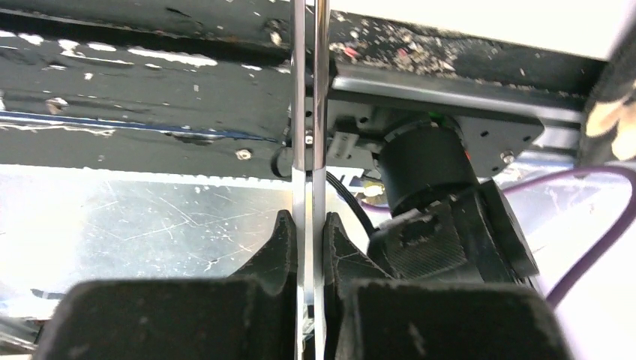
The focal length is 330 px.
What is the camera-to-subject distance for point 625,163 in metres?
0.313

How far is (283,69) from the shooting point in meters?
0.203

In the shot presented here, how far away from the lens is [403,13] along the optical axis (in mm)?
183

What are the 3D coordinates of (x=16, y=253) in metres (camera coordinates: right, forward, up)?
(-0.342, 0.367, -0.083)

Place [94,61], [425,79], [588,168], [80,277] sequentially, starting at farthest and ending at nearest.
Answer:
[80,277] > [588,168] > [425,79] > [94,61]

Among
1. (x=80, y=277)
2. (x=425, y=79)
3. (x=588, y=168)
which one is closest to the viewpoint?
(x=425, y=79)

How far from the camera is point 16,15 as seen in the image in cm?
17.6

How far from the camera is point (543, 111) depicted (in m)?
0.254

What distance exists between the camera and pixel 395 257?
0.172m

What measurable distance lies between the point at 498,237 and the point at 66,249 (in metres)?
0.433

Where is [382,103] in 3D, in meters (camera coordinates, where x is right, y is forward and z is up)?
(0.046, 0.225, 0.054)

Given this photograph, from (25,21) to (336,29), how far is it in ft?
0.568

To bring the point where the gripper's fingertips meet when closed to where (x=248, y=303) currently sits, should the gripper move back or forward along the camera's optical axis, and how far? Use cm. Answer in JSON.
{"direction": "back", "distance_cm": 11.6}

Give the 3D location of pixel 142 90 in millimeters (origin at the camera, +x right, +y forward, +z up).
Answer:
(-111, 207, 58)

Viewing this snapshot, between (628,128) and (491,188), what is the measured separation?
0.193 metres

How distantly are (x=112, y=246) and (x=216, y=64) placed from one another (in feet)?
0.944

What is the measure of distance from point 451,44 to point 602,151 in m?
0.184

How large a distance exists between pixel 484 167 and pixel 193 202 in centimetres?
27.4

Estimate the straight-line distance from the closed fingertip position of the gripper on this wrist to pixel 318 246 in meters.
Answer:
0.045

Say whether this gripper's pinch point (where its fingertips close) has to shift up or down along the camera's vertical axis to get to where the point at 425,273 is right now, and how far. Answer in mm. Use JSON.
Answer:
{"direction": "down", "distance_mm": 29}

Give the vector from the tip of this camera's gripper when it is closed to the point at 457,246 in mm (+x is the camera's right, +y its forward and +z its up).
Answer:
(69, 4, -14)

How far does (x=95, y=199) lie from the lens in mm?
294

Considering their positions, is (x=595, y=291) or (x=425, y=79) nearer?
(x=425, y=79)

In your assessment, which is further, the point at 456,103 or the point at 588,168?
the point at 588,168

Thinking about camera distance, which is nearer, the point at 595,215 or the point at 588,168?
the point at 588,168

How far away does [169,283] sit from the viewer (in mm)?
34

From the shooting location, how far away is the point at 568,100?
25.8cm
